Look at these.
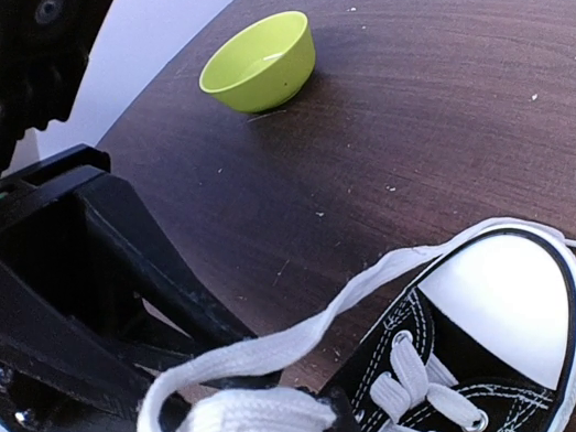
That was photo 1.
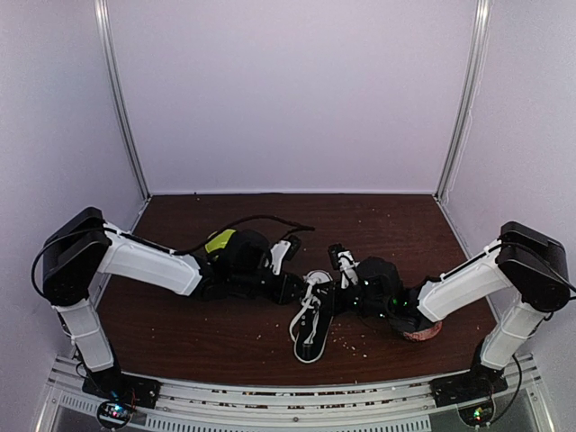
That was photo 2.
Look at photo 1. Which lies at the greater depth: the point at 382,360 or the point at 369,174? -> the point at 369,174
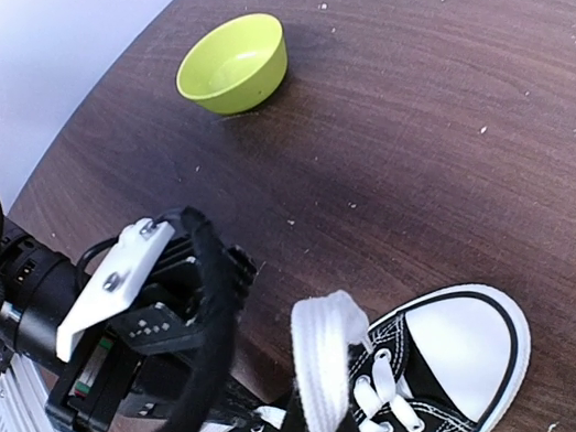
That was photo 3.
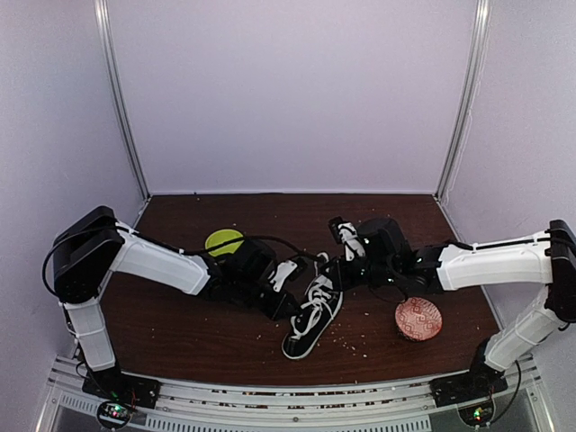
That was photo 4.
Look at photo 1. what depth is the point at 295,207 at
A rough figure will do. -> ~25 centimeters
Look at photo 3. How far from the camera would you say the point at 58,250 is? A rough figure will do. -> ~40 centimeters
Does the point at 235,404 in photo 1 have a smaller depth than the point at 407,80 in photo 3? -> yes
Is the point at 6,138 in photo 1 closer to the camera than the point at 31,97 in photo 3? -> yes
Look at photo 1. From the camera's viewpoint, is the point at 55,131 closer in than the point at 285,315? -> no
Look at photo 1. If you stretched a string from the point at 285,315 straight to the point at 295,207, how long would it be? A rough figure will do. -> ~7 centimeters
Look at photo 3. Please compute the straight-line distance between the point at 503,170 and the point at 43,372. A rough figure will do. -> ~47 centimeters
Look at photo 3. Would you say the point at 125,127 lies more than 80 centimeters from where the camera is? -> no
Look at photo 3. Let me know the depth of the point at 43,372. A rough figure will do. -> ~33 centimeters
